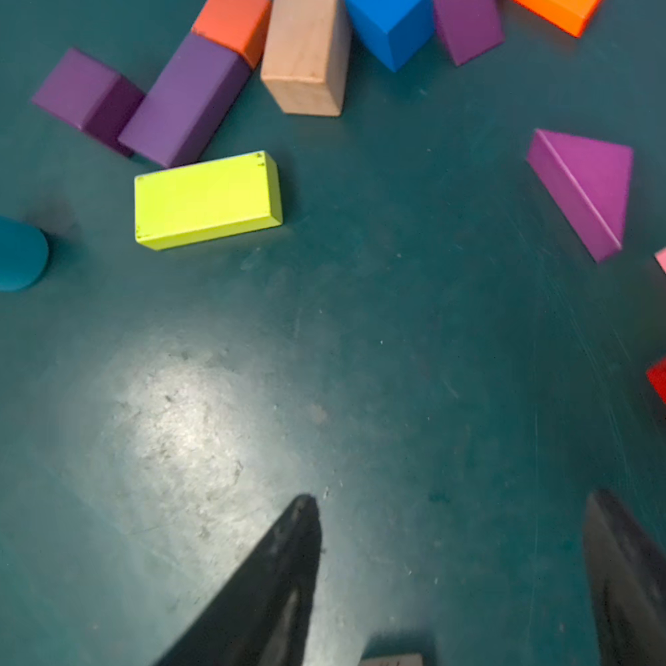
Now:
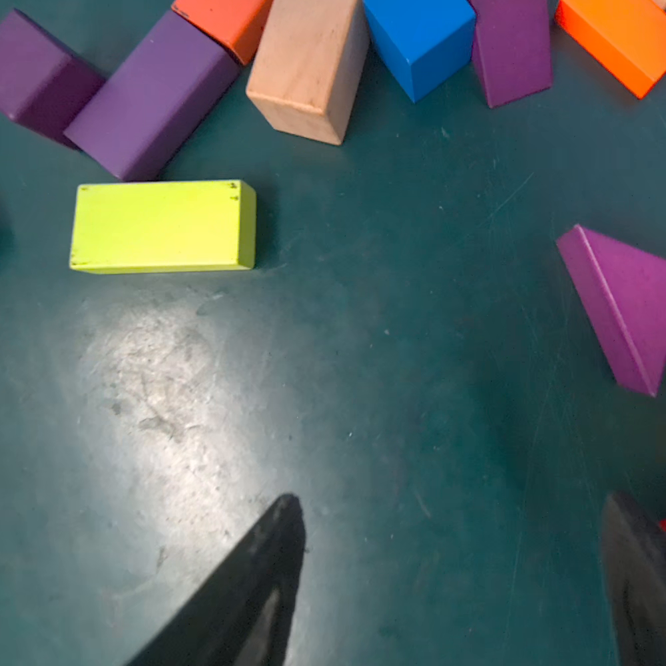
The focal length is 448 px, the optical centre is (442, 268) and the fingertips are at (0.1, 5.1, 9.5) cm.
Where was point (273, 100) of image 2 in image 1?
[283, 79]
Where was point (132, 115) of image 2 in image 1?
[170, 117]
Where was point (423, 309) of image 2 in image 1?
[426, 232]
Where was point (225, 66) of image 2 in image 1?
[239, 68]
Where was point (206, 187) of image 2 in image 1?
[237, 160]
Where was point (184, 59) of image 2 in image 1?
[205, 67]
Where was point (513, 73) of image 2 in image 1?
[470, 34]
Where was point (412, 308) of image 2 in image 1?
[417, 232]
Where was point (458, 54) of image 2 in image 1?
[424, 23]
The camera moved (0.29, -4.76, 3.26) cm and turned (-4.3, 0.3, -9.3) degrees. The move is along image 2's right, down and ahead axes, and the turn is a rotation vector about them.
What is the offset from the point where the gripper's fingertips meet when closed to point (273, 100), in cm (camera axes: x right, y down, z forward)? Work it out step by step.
Match in image 1: (283, 79)
Lens distortion: small
With the camera's turn undone = (283, 79) rotated by (4.3, -0.3, 9.3) degrees = (311, 13)
Disparity in y = 13 - 100 = -87 px
Pixels from centre = 13 - 268 = -255 px
Depth = (focal length · move down - pixels from centre · move ahead) / disparity = (448 · (-4.76) - (-255) · 3.26) / (-87) = (-2132.48 - (-831.3)) / (-87) = -1301.18 / (-87) = 15.0 cm
Right of the camera ≈ -5.6 cm
Down from the camera ≈ -5.2 cm
From the fingertips = (right, down, depth) - fingertips = (-5.6, -5.2, 15.0) - (0.1, 5.1, 9.5) = (-5.7, -10.3, 5.5) cm
Between the fingers? no
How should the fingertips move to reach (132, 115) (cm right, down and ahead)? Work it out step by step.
Match in image 1: (170, 117)
Lens distortion: small
With the camera's turn undone = (170, 117) rotated by (4.3, -0.3, 9.3) degrees = (190, 34)
Disparity in y = 34 - 115 = -81 px
Pixels from centre = 34 - 268 = -234 px
Depth = (focal length · move down - pixels from centre · move ahead) / disparity = (448 · (-4.76) - (-234) · 3.26) / (-81) = (-2132.48 - (-762.84)) / (-81) = -1369.64 / (-81) = 16.9 cm
Right of the camera ≈ -11.7 cm
Down from the camera ≈ -5.4 cm
From the fingertips = (right, down, depth) - fingertips = (-11.7, -5.4, 16.9) - (0.1, 5.1, 9.5) = (-11.8, -10.5, 7.4) cm
Between the fingers? no
